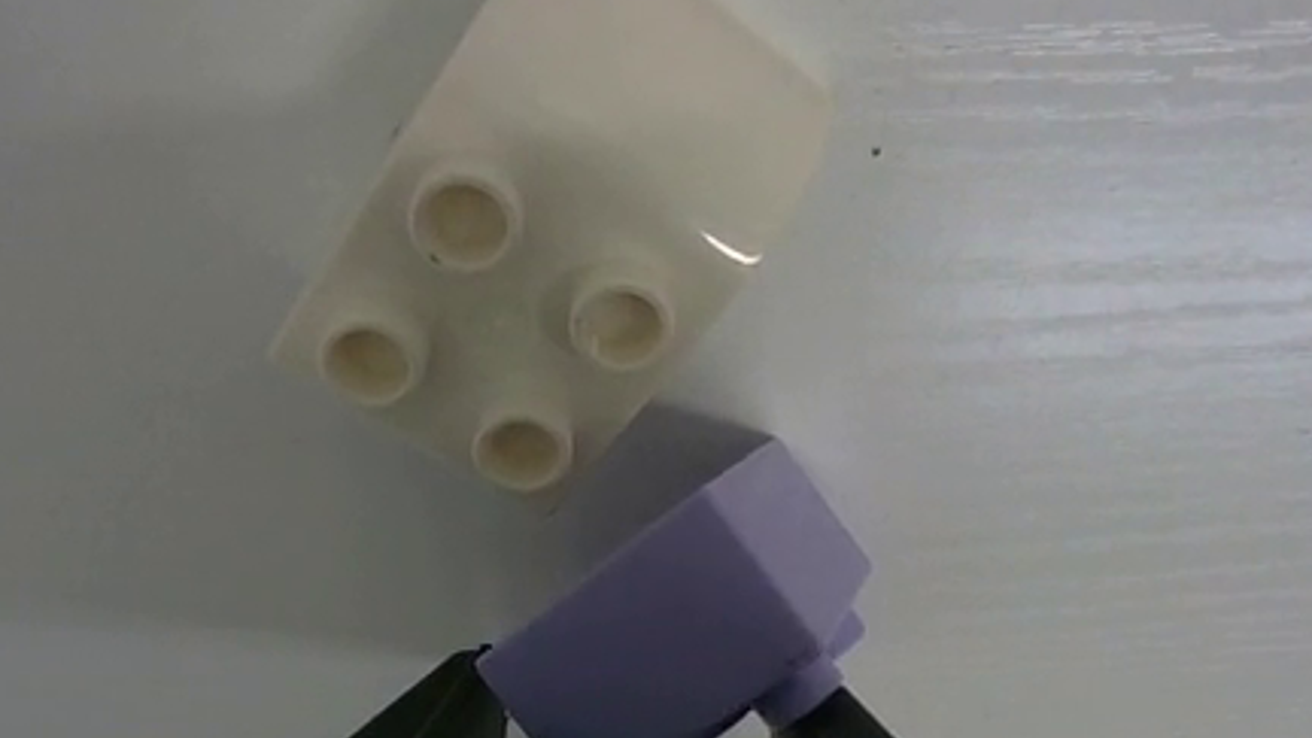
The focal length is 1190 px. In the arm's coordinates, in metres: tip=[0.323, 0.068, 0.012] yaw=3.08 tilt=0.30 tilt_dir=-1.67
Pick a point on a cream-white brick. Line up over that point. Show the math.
Cream-white brick: at (557, 253)
Spot straight below the gripper: (631, 678)
Offset right in the image ≈ -0.004 m
Offset up in the image ≈ 0.060 m
Image right, in the arm's axes = (cos(yaw), sin(yaw)) = (cos(3.08), sin(3.08)) = (-0.998, 0.062)
Image up, in the arm's axes = (-sin(yaw), cos(yaw)) = (-0.062, -0.998)
Move = offset right × image right + offset up × image up = -0.004 × (-0.998, 0.062) + 0.060 × (-0.062, -0.998) = (0.000, -0.060) m
New position = tip + move = (0.323, 0.068) + (0.000, -0.060) = (0.323, 0.008) m
Distance to move = √(0.000² + (-0.060)²) = 0.060 m
Lined up before the move (within 0.02 m)? 0.060 ≥ 0.02, so no
